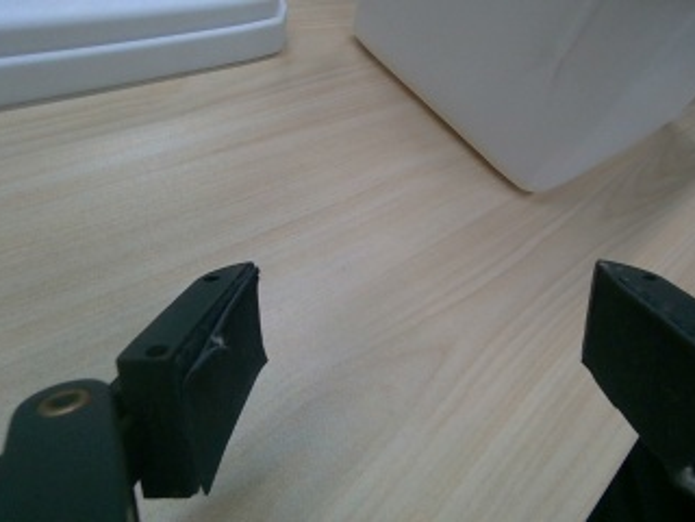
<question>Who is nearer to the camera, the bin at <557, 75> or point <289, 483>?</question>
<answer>Point <289, 483>.</answer>
